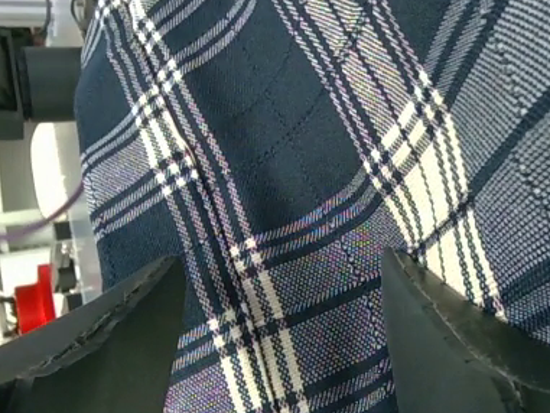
the spot at 121,299 distance from lens - 112 millimetres
the spot at 65,380 → the spot at 121,299 length - 32 millimetres
distance the spot at 488,340 to the spot at 326,257 - 69 millimetres
the spot at 488,340 or the spot at 474,286 in front - the spot at 488,340
lens-to-spot at 65,380 distance - 80 millimetres
distant one of the spot at 326,257, the spot at 488,161 - the spot at 326,257
the spot at 113,399 depth (from camera) - 98 millimetres
